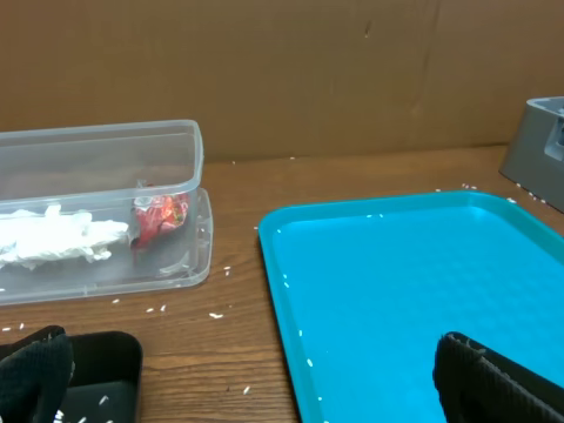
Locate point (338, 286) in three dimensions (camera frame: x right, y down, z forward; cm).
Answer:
(5.2, 6.9, 35.9)

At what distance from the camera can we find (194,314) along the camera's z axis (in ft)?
1.067

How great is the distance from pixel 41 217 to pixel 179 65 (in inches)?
12.82

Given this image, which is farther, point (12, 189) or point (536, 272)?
point (12, 189)

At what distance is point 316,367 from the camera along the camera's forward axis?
0.920ft

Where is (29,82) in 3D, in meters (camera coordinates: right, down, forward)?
(-0.376, -0.192, 0.539)

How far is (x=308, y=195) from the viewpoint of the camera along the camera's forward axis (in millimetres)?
513

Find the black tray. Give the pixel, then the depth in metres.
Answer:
[107,357], 0.253 metres

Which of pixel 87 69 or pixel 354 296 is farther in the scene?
pixel 87 69

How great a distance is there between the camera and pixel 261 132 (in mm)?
603

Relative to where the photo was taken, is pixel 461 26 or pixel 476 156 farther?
pixel 476 156

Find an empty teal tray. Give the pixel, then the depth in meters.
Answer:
(430, 295), 0.350 meters

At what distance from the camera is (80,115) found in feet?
1.872

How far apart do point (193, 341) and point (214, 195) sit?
0.806ft

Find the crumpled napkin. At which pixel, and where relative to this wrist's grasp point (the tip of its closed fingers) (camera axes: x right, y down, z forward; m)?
(13, 239), offset (-0.230, -0.010, 0.224)

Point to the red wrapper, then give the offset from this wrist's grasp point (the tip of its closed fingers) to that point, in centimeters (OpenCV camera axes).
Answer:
[161,217], offset (-9.8, -2.8, 23.3)

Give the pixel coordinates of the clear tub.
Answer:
(173, 135)

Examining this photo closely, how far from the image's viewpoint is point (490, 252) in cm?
40.8

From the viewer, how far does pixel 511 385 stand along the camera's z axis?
2.83 inches

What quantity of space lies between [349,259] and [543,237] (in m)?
0.209

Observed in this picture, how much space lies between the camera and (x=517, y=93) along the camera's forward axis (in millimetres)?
627

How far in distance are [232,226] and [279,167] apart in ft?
0.580
